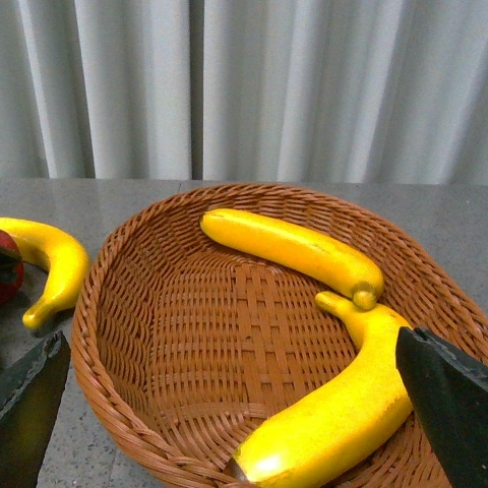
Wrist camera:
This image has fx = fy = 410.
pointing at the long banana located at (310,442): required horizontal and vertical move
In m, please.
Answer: Right 0.053 m, then down 0.114 m
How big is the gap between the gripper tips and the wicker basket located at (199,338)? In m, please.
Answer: About 0.222 m
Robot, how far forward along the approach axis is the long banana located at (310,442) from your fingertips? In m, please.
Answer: About 0.050 m
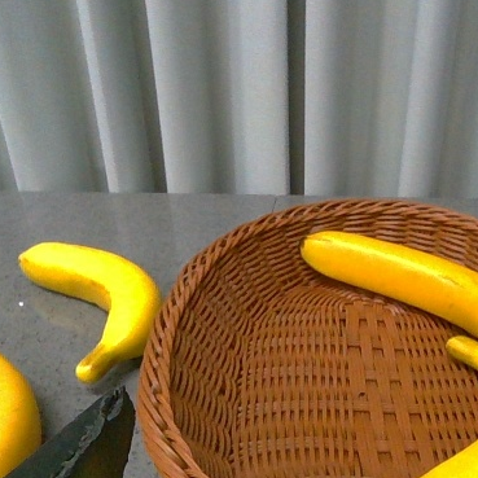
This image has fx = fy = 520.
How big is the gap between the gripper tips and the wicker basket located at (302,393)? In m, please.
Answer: About 0.225 m
